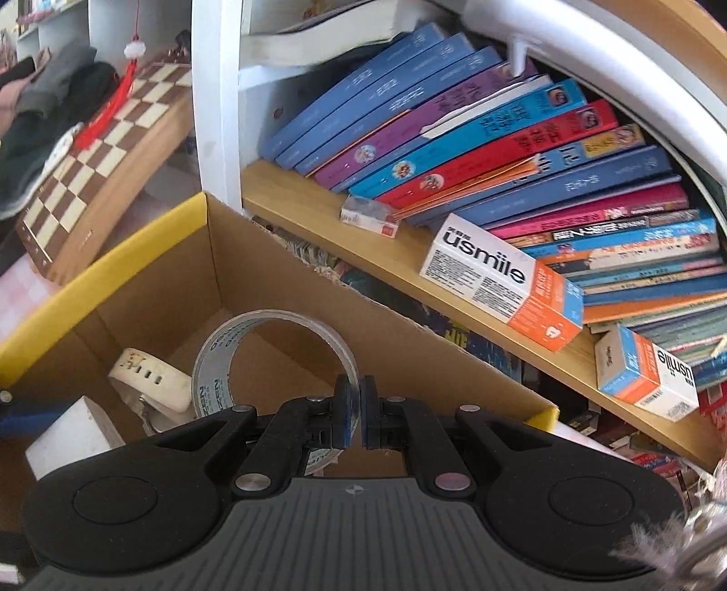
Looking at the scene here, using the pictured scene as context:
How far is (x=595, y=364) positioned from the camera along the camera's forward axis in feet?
0.852

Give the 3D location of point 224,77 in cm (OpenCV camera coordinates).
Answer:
(-10.0, -17.9, 21.2)

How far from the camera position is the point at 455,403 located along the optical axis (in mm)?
170

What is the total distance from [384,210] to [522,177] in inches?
5.22

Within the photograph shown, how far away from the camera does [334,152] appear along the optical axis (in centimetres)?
31.3

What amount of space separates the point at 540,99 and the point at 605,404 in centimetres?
27.1

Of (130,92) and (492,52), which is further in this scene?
(130,92)

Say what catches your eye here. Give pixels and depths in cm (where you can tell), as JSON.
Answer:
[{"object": "strap", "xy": [150, 377], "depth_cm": 14.8}, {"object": "charger", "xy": [73, 436], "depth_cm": 10.6}, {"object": "shelf", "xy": [317, 218], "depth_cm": 31.3}, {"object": "clear tape roll", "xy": [213, 358]}]

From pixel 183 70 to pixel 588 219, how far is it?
0.431m

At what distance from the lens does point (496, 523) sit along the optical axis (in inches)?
1.78

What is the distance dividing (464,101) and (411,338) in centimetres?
19.4

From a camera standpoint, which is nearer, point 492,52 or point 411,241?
point 492,52

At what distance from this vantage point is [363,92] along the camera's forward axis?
25.9cm

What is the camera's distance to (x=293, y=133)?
322 millimetres

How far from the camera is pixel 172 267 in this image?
200 millimetres

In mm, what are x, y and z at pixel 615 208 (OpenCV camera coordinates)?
(211, -75, 203)

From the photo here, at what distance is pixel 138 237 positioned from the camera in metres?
0.163

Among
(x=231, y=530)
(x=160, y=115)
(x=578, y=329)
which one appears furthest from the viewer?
(x=160, y=115)
